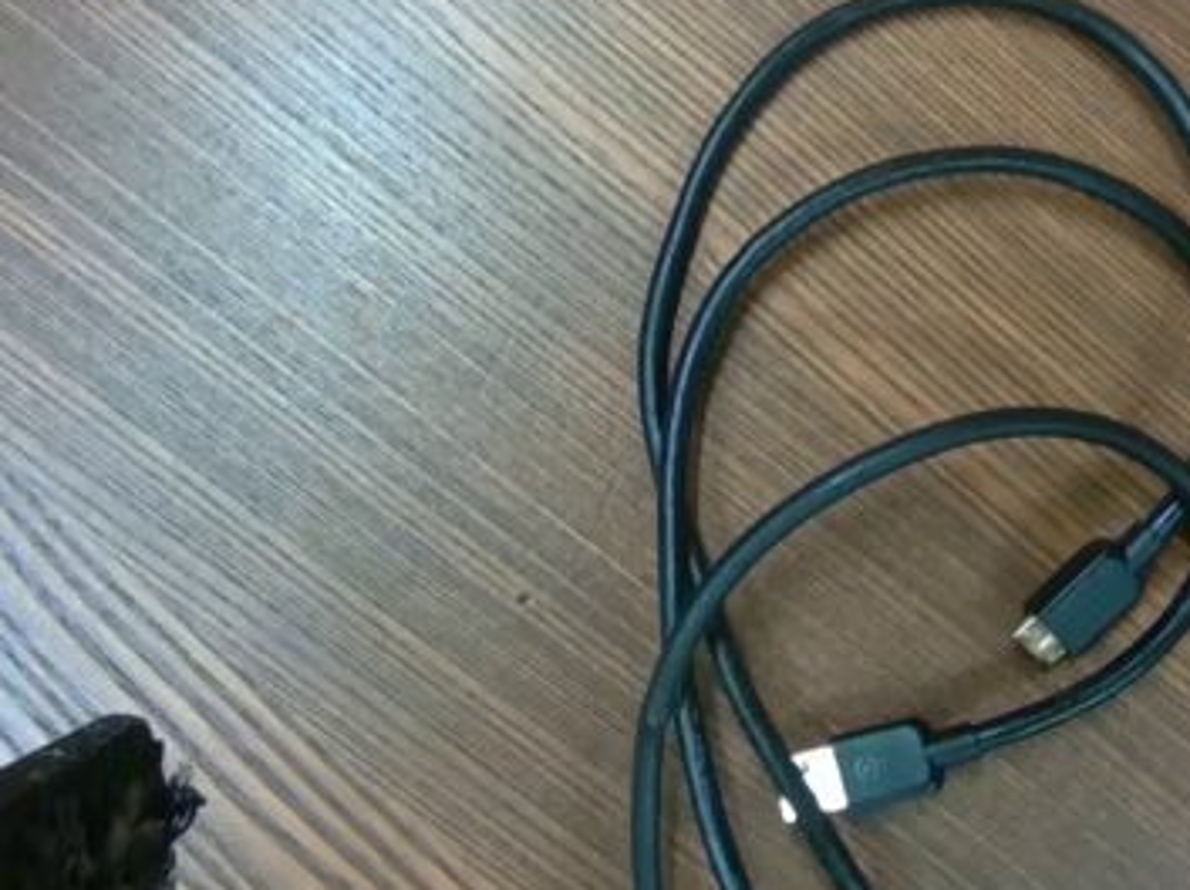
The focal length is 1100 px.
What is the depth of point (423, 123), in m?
0.228
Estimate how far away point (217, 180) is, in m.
0.224
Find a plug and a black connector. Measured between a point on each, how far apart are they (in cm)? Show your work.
Plug: pixel (871, 770), depth ~ 21.1 cm
Black connector: pixel (1080, 605), depth ~ 21.7 cm
Gap in the image plane ~ 5.2 cm
Depth gap = 21.7 - 21.1 = 0.6 cm
Total distance = sqrt(gap in the image plane**2 + depth gap**2) = sqrt(5.2**2 + 0.6**2) = 5.2 cm
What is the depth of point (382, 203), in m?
0.226
